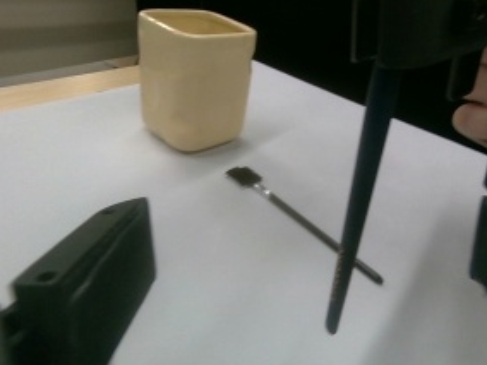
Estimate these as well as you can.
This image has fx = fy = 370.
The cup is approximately 0.097 m in width.
